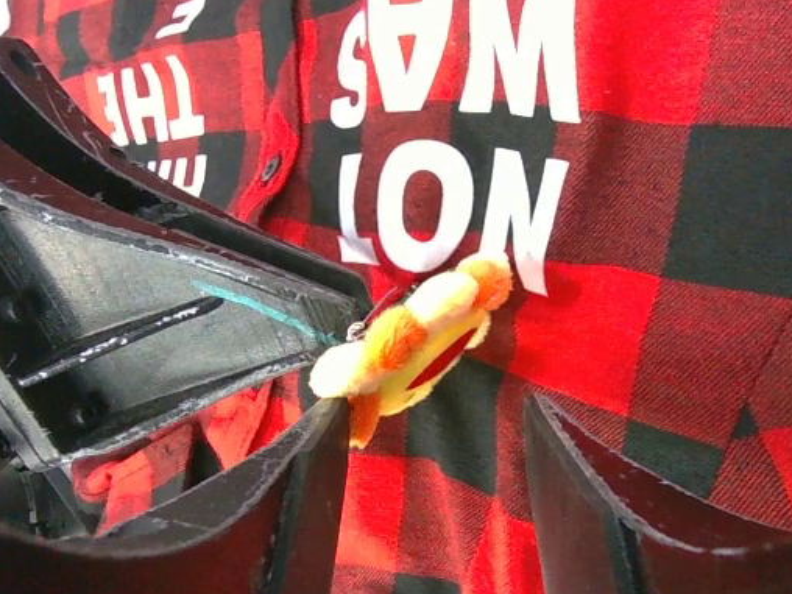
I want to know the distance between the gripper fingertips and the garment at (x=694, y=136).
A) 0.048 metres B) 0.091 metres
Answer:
B
